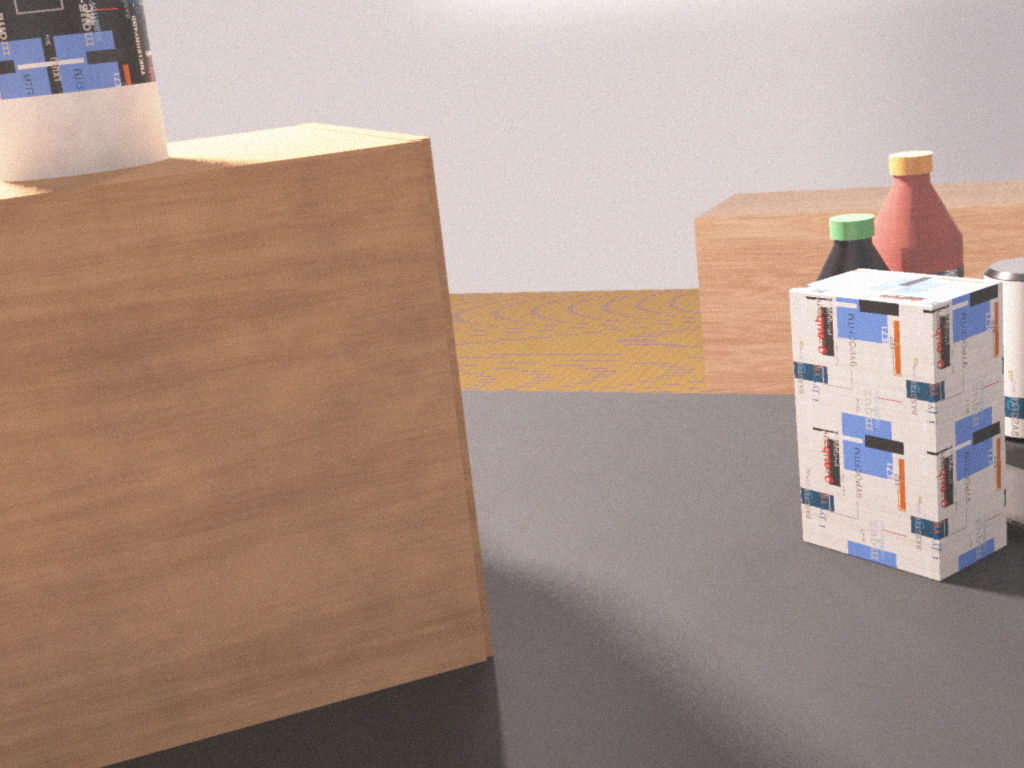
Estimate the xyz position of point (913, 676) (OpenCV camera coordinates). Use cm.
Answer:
(19.4, 14.1, 65.4)

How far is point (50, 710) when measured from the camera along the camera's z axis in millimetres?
640

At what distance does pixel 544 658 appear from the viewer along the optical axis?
2.345 feet

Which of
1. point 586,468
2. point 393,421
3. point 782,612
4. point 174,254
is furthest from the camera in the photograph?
point 586,468

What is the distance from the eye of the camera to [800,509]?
880 millimetres

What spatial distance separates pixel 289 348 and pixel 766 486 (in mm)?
407

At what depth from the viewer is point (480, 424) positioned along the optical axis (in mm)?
1146

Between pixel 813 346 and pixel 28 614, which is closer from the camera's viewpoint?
pixel 28 614

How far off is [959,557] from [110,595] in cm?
45.8

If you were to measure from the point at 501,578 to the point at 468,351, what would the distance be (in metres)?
4.256

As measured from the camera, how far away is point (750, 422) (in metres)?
1.070

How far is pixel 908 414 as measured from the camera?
2.430 ft

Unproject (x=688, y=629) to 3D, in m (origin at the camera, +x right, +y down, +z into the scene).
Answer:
(0.095, 0.132, 0.729)

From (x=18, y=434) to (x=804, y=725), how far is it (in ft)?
1.251

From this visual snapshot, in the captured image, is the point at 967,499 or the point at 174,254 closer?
the point at 174,254

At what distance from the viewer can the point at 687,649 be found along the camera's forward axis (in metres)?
0.707

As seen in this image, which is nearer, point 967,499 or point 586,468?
point 967,499

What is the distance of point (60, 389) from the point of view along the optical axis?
0.611 meters

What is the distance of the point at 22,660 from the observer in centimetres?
63.0

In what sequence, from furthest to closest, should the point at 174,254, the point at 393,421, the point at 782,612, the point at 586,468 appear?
the point at 586,468 → the point at 782,612 → the point at 393,421 → the point at 174,254

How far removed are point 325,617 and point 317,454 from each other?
0.085 m

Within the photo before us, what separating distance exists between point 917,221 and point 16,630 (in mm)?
660

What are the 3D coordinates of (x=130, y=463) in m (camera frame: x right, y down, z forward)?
(-0.178, 0.037, 0.630)
